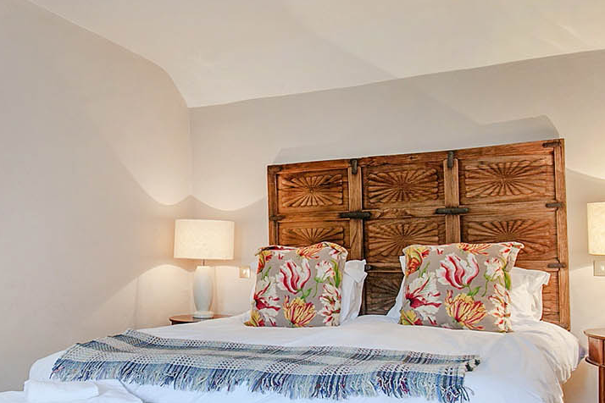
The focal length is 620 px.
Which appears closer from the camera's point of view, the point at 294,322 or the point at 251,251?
the point at 294,322

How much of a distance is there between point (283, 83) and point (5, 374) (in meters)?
2.62

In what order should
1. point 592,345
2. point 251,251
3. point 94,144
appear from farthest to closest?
point 251,251 > point 94,144 > point 592,345

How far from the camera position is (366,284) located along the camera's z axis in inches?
160

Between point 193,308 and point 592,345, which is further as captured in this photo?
point 193,308

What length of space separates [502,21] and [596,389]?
213 cm

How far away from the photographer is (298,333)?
2940 millimetres

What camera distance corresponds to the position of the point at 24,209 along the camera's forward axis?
325cm

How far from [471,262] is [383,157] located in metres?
1.12

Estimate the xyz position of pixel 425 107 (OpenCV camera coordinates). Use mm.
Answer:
(782, -591, 4146)

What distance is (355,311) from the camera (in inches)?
149

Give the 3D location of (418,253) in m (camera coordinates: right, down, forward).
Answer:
(0.64, 0.30, 3.54)

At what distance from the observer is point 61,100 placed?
3.56m

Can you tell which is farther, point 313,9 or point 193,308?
point 193,308

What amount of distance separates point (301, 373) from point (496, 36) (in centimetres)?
251

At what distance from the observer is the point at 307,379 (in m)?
2.04

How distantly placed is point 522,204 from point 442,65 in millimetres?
1004

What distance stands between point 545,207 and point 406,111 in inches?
41.9

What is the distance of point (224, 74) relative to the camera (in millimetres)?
4477

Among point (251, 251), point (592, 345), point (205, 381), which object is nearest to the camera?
point (205, 381)

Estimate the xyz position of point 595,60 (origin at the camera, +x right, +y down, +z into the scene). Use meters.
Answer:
(1.65, -0.79, 3.75)

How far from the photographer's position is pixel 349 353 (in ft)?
7.63

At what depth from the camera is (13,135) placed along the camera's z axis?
10.5 ft
